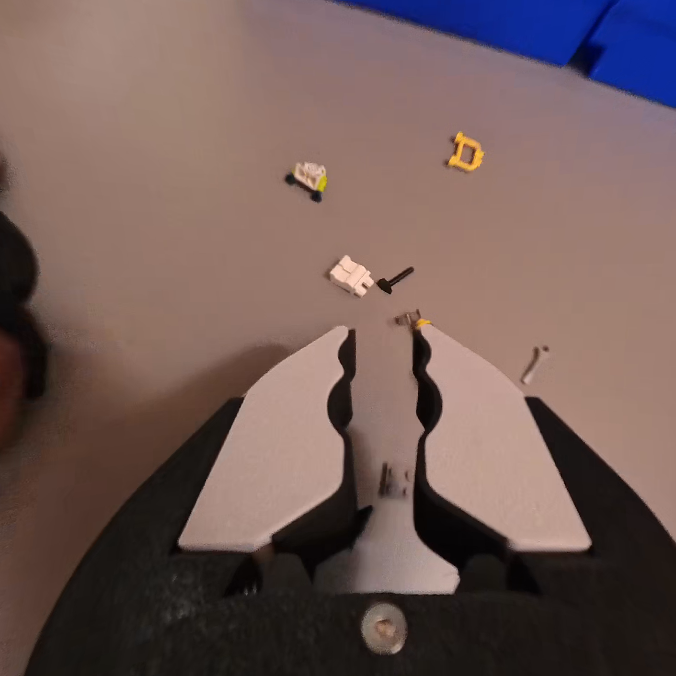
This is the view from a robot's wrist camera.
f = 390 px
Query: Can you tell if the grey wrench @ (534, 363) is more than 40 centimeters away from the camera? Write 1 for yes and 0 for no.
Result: 0
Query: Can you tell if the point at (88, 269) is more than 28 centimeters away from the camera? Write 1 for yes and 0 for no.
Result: 0
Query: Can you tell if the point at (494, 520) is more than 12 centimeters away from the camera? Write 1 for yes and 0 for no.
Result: 0
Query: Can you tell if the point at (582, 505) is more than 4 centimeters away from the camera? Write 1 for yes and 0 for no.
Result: 1
